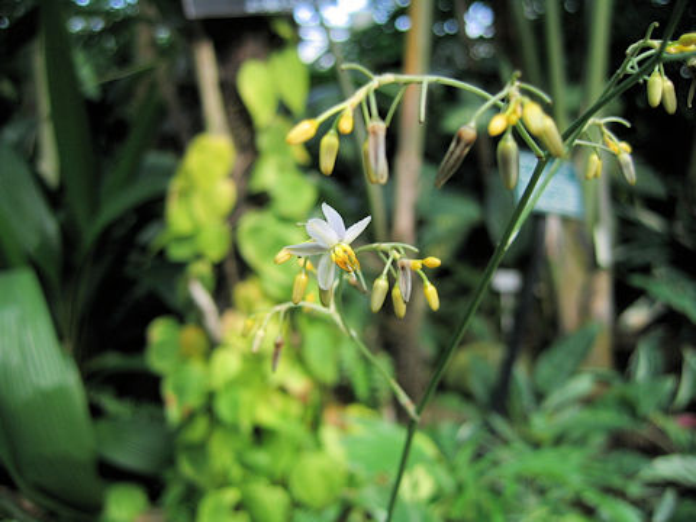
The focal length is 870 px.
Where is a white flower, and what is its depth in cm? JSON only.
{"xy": [331, 245], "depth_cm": 17.3}
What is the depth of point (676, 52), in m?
0.172
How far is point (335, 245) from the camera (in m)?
0.173
